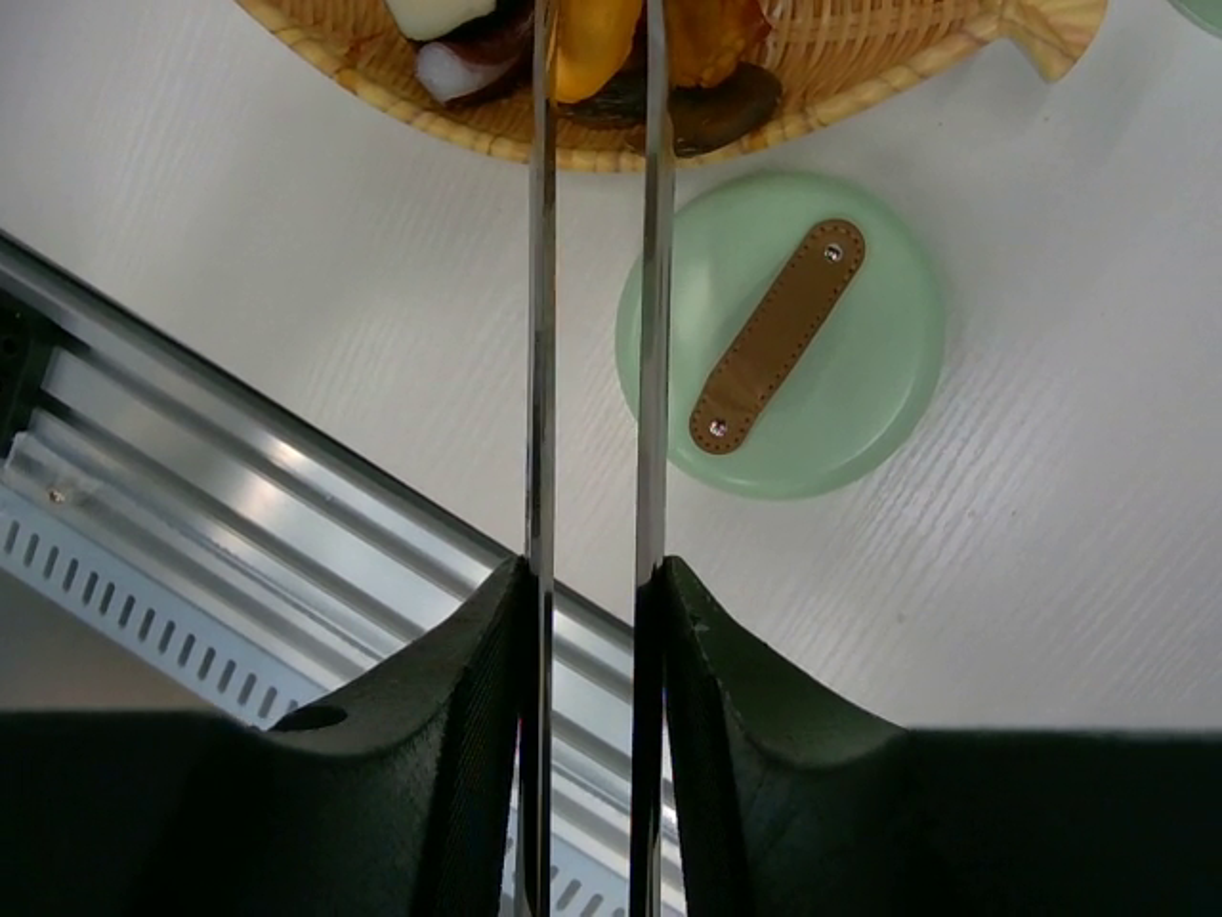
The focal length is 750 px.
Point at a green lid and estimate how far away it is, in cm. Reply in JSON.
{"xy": [854, 396], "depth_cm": 24.0}
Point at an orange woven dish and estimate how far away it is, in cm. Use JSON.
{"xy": [842, 56], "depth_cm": 22.3}
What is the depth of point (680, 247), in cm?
24.4
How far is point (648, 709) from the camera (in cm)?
13.2
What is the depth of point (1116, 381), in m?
0.245
